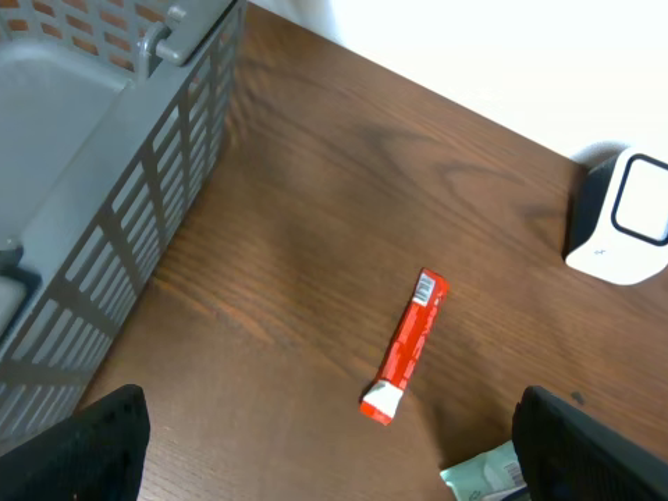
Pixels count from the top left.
Q1. Find out if point (82, 66) is farther than 20 centimetres from the camera
Answer yes or no.
A1. yes

Q2. How far away does point (497, 125) sit from the point where this was shot? Tell me briefly.
A2. The z-distance from the camera to point (497, 125) is 55.2 centimetres.

Q3. Say the depth of point (537, 369). Tell me briefly.
A3. The z-distance from the camera to point (537, 369) is 45.9 centimetres.

Q4. which is nearer, point (446, 265) or point (166, 112)
Tell me briefly.
A4. Depth-wise, of point (446, 265) and point (166, 112), the nearer is point (166, 112).

Q5. Could you tell me how far apart point (497, 125) and point (446, 265) really are? Tell me briefly.
A5. Going straight from point (497, 125) to point (446, 265) covers 20.2 centimetres.

Q6. Between point (226, 93) and point (11, 274), which is nearer the lens? Tell me briefly.
A6. Between point (11, 274) and point (226, 93), the lens is nearest to point (11, 274).

Q7. Kindly provide the distance between point (226, 93) and point (166, 112). Tell me briefly.
A7. A straight line from point (226, 93) to point (166, 112) would be 17.6 centimetres long.

Q8. Between point (537, 369) and point (82, 66), how far is it? Tell me briefly.
A8. The direct distance between point (82, 66) and point (537, 369) works out to 53.7 centimetres.

